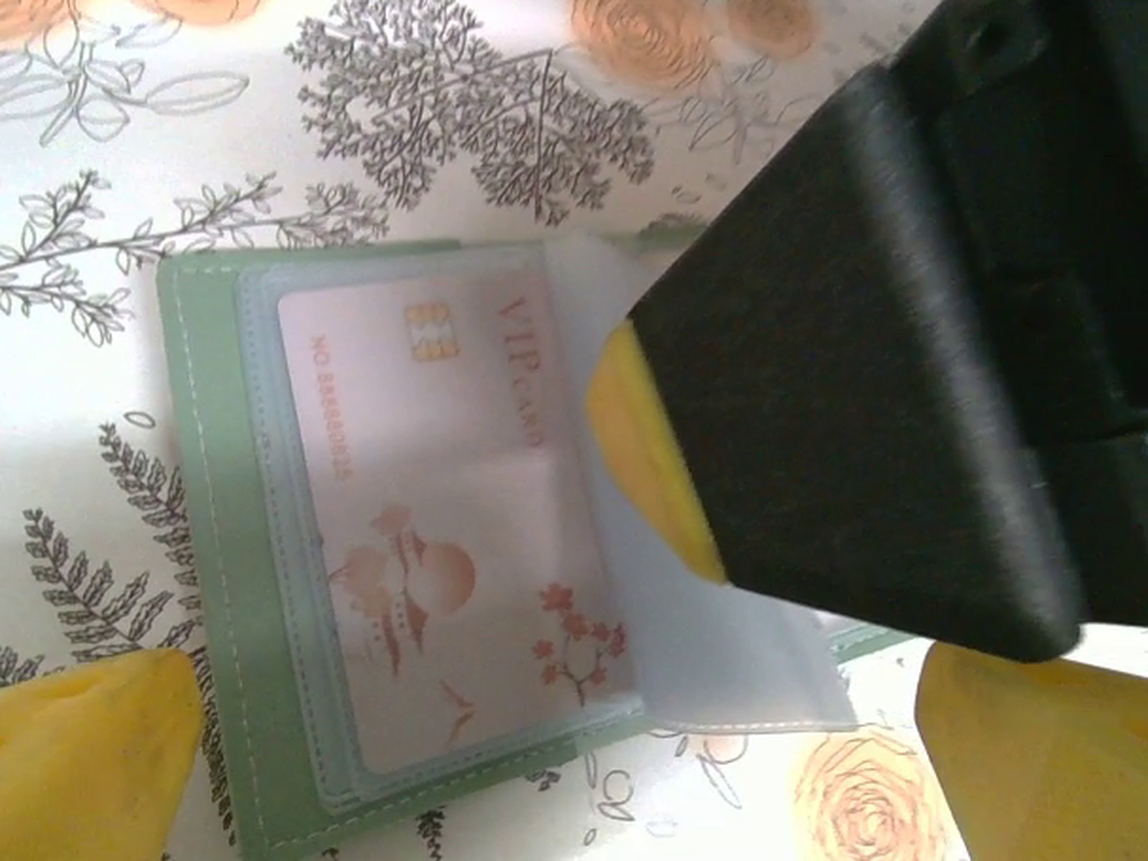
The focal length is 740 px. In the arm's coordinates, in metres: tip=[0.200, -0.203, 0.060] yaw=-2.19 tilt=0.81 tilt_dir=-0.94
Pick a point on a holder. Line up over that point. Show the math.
Holder: at (203, 578)
Spot straight below the gripper: (492, 667)
Offset right in the picture ≈ -0.049 m
Offset up in the picture ≈ 0.015 m
Picture right, in the arm's axes = (cos(yaw), sin(yaw)) = (cos(-2.19), sin(-2.19)) = (-0.580, -0.814)
Picture up, in the arm's axes = (-sin(yaw), cos(yaw)) = (0.814, -0.580)
Move = offset right * picture right + offset up * picture up = -0.049 * (-0.580, -0.814) + 0.015 * (0.814, -0.580) = (0.041, 0.031) m
New position = tip + move = (0.200, -0.203) + (0.041, 0.031) = (0.241, -0.172) m
Length of the move = sqrt(0.041^2 + 0.031^2) = 0.051 m
Lined up before moving (within 0.02 m)? 0.051 >= 0.02, so no
